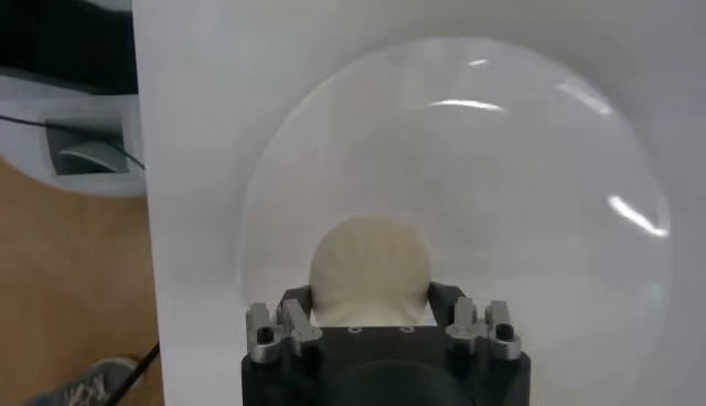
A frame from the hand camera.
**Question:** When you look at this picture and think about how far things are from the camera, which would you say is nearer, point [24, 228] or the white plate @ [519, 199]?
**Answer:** I'd say the white plate @ [519, 199].

